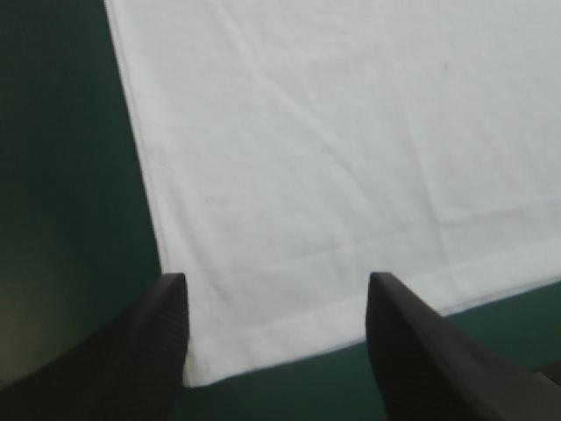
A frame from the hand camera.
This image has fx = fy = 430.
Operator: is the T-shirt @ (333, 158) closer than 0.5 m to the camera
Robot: yes
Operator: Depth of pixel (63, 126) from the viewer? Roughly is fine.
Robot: Somewhere near 24 cm.
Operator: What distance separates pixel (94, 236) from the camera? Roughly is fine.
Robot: 23 cm.
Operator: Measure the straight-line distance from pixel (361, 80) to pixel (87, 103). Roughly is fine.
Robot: My estimate is 16 cm.
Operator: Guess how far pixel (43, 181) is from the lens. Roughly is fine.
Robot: It's 23 cm away.
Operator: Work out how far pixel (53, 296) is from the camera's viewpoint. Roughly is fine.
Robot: It's 22 cm away.
